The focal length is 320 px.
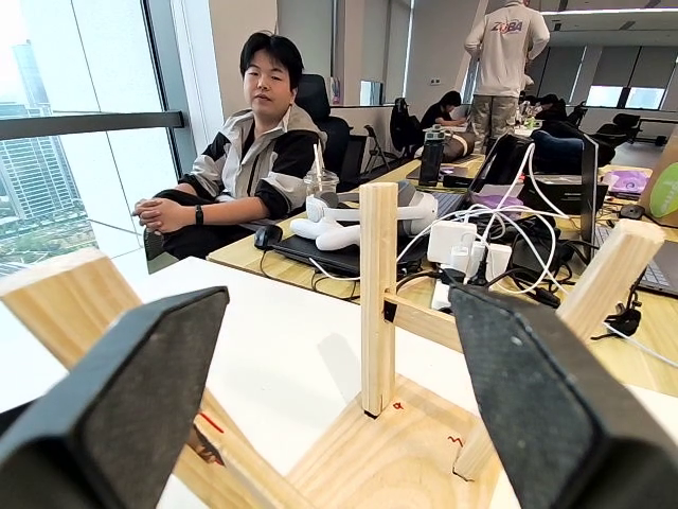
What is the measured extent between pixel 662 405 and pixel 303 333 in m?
0.431

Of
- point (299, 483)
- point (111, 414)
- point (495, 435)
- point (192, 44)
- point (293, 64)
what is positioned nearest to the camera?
point (111, 414)

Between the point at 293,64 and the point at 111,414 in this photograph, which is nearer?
the point at 111,414

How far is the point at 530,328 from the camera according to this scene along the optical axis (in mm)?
65

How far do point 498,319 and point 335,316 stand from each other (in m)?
0.426

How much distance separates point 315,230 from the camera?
674 millimetres

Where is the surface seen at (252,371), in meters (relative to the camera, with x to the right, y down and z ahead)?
(-0.104, 0.118, 0.392)

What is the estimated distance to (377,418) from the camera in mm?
314

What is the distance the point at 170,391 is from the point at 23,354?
50.9 centimetres

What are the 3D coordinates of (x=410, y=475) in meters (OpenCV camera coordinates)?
(0.060, 0.165, 0.266)

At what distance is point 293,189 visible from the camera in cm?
101.2

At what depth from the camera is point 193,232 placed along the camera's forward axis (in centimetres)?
90.1

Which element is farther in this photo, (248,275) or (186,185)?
(186,185)

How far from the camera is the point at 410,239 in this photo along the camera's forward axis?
0.716 meters

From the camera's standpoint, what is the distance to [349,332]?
1.511 ft

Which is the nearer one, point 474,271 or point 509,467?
point 509,467

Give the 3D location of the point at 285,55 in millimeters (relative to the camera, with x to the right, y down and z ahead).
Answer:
(-159, -667, 981)

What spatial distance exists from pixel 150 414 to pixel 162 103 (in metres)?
1.832

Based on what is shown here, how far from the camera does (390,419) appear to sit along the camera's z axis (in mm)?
313

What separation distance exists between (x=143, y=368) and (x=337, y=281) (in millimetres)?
535

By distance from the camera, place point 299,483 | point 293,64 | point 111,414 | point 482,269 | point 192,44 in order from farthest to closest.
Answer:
point 192,44
point 293,64
point 482,269
point 299,483
point 111,414

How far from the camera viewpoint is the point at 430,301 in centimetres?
54.1

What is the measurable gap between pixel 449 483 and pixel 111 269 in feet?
0.928
